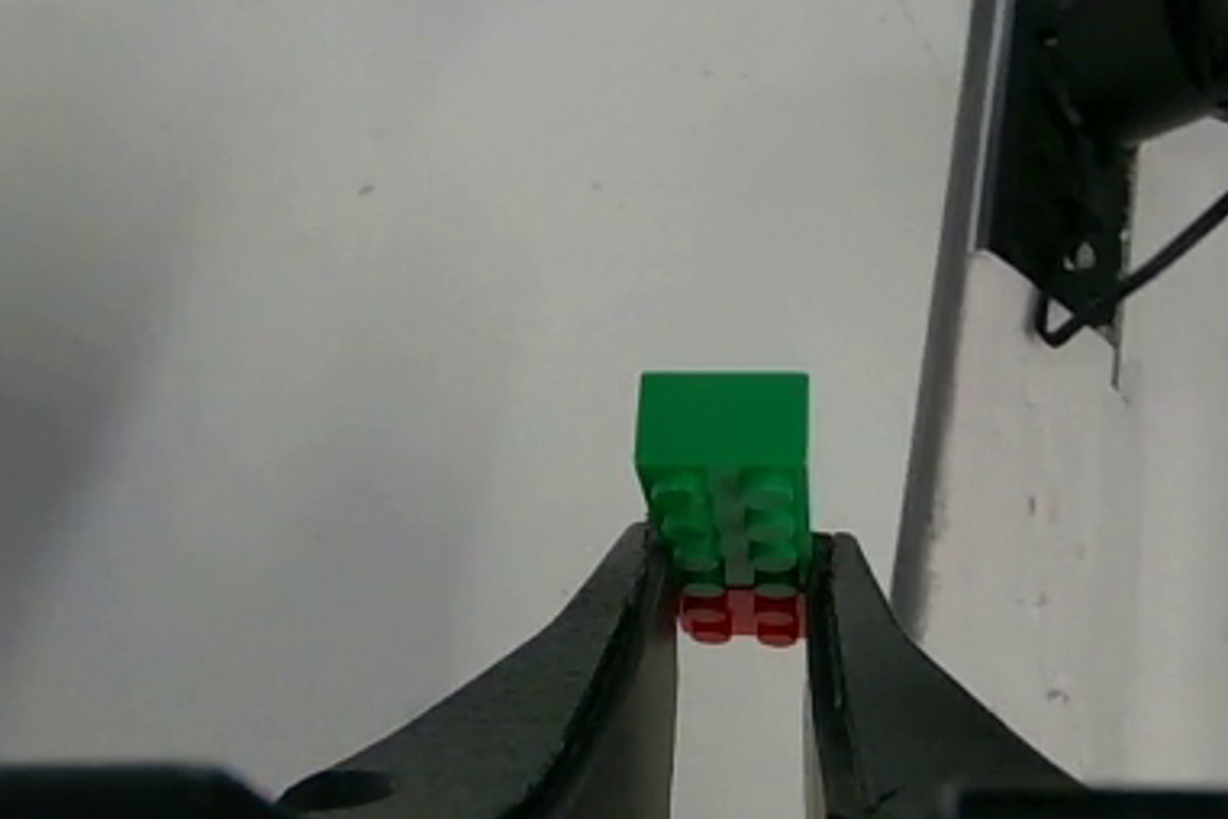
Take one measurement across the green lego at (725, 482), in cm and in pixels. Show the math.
Actual span ~ 1.5 cm
Edges: (643, 484), (807, 481)
Span in the image = sqrt((807 - 643)**2 + (484 - 481)**2) = 164 px
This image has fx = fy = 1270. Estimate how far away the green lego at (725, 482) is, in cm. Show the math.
Depth = focal length * actual span / span in the image = 1270 * 1.5 / 164 = 11.6 cm
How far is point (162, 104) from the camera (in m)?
0.269
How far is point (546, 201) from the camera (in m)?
0.335
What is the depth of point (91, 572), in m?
0.241
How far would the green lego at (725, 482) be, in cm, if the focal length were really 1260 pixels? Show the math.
Depth = focal length * actual span / span in the image = 1260 * 1.5 / 164 = 11.5 cm
